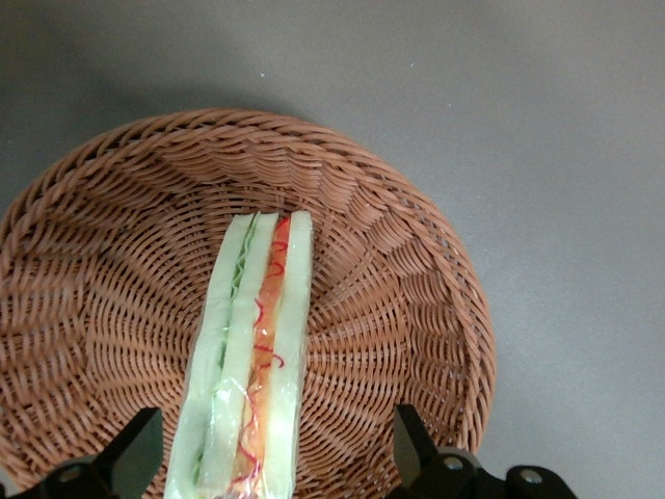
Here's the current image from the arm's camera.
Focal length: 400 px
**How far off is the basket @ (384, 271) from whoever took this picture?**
25.3cm.

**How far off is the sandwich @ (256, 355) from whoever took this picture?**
17.9cm.

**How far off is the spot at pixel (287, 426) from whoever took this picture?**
16.7cm.

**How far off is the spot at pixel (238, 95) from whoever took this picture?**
24.6cm.

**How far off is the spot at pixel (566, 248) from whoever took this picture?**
26.6cm.

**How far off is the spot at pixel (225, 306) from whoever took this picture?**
19.4cm.

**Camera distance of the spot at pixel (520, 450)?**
29.5cm.

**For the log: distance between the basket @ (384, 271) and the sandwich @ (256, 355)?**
10.5cm.

